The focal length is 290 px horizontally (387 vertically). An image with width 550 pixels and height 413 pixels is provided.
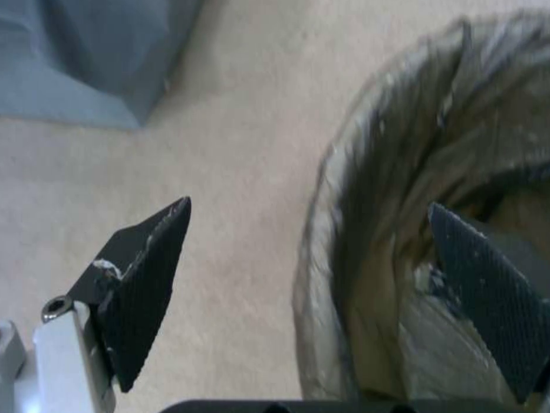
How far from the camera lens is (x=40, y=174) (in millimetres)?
596

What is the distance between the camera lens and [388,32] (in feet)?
1.805

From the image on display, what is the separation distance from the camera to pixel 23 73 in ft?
1.755

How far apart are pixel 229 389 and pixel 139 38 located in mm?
402

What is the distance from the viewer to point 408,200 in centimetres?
24.8

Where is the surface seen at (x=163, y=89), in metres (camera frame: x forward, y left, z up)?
(0.623, 0.239, 0.188)

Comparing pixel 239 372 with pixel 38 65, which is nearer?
pixel 239 372

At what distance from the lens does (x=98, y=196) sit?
21.49 inches

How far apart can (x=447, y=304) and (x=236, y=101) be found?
1.448ft

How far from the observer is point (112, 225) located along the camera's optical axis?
1.690 feet

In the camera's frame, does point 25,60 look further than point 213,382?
Yes

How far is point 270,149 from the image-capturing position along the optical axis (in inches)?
20.28

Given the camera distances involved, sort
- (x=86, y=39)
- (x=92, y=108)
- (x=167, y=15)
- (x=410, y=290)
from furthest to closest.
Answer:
(x=92, y=108) > (x=167, y=15) > (x=86, y=39) > (x=410, y=290)

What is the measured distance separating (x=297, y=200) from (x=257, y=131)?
0.139 metres

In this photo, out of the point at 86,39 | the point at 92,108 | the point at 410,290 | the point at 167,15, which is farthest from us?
the point at 92,108

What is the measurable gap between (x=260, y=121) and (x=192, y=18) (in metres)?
0.306

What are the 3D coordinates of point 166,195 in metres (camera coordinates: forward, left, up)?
(0.518, 0.193, 0.014)

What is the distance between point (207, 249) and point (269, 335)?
148mm

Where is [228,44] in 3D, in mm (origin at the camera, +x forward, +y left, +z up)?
(642, 102, 269)

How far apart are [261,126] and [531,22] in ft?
1.358

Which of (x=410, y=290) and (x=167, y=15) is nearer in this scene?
(x=410, y=290)

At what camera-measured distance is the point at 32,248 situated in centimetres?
52.7

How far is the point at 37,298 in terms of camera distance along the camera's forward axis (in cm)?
48.3
